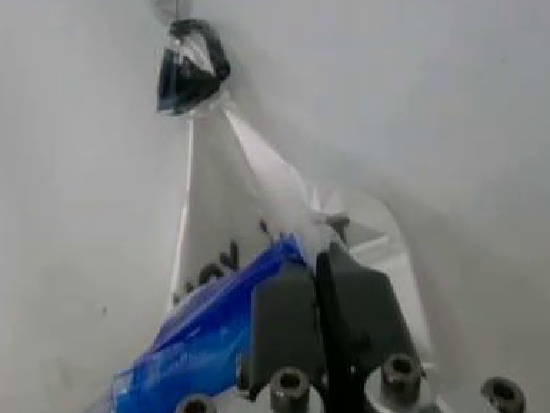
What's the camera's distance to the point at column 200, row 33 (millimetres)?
around 414 millimetres
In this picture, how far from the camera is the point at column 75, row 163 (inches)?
around 20.0 inches
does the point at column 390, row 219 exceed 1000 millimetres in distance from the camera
no
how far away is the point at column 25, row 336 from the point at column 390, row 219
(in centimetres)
around 50.8 centimetres
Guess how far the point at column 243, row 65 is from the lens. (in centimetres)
around 43.3 centimetres
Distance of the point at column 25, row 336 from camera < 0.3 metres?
no
